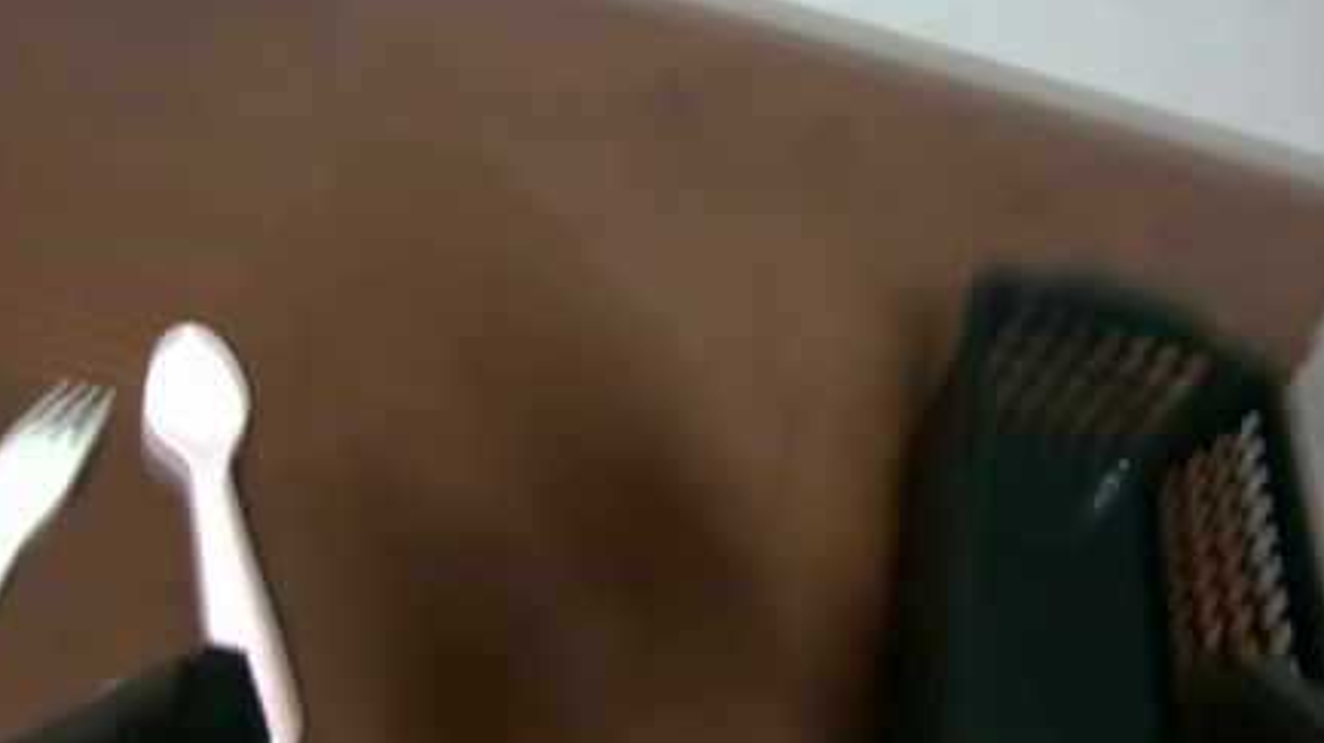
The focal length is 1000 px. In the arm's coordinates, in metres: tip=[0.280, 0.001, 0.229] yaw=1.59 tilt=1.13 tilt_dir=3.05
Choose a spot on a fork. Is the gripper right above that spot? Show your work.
Fork: pixel (41, 454)
Going straight down, the gripper lands: below the image
Gap right in the image: about -0.172 m
Gap up in the image: about 0.142 m
Image right, in the arm's axes = (cos(yaw), sin(yaw)) = (cos(1.59), sin(1.59)) = (-0.019, 1.000)
Image up, in the arm's axes = (-sin(yaw), cos(yaw)) = (-1.000, -0.019)
Move = gap right * image right + gap up * image up = -0.172 * (-0.019, 1.000) + 0.142 * (-1.000, -0.019) = (-0.139, -0.175) m
New position = tip + move = (0.280, 0.001) + (-0.139, -0.175) = (0.141, -0.174) m
Length of the move = sqrt((-0.139)^2 + (-0.175)^2) = 0.223 m
Lined up (within 0.02 m)? 0.223 >= 0.02, so no
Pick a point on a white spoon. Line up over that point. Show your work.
White spoon: pixel (197, 389)
Going straight down, the gripper lands: below the image
Gap right in the image: about -0.133 m
Gap up in the image: about 0.174 m
Image right, in the arm's axes = (cos(yaw), sin(yaw)) = (cos(1.59), sin(1.59)) = (-0.019, 1.000)
Image up, in the arm's axes = (-sin(yaw), cos(yaw)) = (-1.000, -0.019)
Move = gap right * image right + gap up * image up = -0.133 * (-0.019, 1.000) + 0.174 * (-1.000, -0.019) = (-0.171, -0.136) m
New position = tip + move = (0.280, 0.001) + (-0.171, -0.136) = (0.109, -0.135) m
Length of the move = sqrt((-0.171)^2 + (-0.136)^2) = 0.218 m
Lined up to begin with (within 0.02 m)? 0.218 >= 0.02, so no
